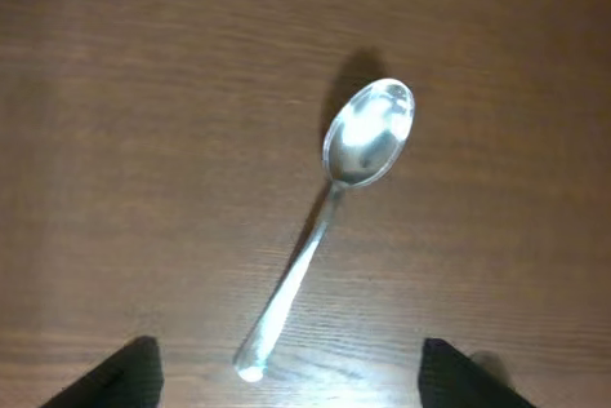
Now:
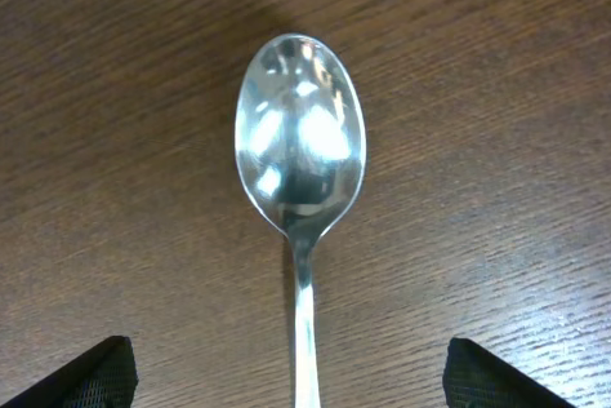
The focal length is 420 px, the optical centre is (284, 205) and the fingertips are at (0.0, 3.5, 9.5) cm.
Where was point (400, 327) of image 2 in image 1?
[368, 259]
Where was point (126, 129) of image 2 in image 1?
[273, 75]
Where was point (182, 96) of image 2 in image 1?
[314, 76]
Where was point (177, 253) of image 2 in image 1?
[260, 160]
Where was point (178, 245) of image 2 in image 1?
[264, 156]
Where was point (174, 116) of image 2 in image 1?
[304, 84]
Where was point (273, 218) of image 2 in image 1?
[333, 166]
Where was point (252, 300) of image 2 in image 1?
[288, 208]
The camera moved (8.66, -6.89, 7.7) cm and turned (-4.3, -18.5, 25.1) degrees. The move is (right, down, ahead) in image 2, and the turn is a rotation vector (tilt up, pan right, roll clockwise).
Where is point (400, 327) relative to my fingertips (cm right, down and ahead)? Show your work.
In image 1: (368, 259)
Lens distortion: small
Corrected for the turn = (368, 259) rotated by (4.3, 18.5, -25.1) degrees = (530, 155)
Parallax in y = 155 - 327 = -172 px
Pixels from centre = 155 - 205 = -50 px
Depth = (focal length · move down - pixels from centre · move ahead) / parallax = (420 · (-6.89) - (-50) · 7.7) / (-172) = (-2893.8 - (-385)) / (-172) = -2508.8 / (-172) = 14.6 cm
Right of the camera = (x - centre x) · depth / focal length = (400 - 284) · 14.6 / 420 = 4.0 cm
Down from the camera = (y - centre y) · depth / focal length = (327 - 205) · 14.6 / 420 = 4.2 cm
From the fingertips = (right, down, depth) - fingertips = (4.0, 4.2, 14.6) - (0.0, 3.5, 9.5) = (4.0, 0.7, 5.1) cm
Would the fingertips close on that exact spot? no
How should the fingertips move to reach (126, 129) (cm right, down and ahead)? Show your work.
In image 1: (273, 75)
Lens distortion: small
Corrected for the turn = (273, 75) rotated by (4.3, 18.5, -25.1) degrees = (344, 25)
Parallax in x = 344 - 126 = 218 px
Pixels from centre = 344 - 284 = 60 px
Depth = (focal length · move right - pixels from centre · move ahead) / parallax = (420 · 8.66 - 60 · 7.7) / 218 = (3637.2 - 462) / 218 = 3175.2 / 218 = 14.6 cm
Right of the camera = (x - centre x) · depth / focal length = (126 - 284) · 14.6 / 420 = -5.5 cm
Down from the camera = (y - centre y) · depth / focal length = (129 - 205) · 14.6 / 420 = -2.6 cm
From the fingertips = (right, down, depth) - fingertips = (-5.5, -2.6, 14.6) - (0.0, 3.5, 9.5) = (-5.5, -6.1, 5.1) cm
Would the fingertips close on that exact spot? no
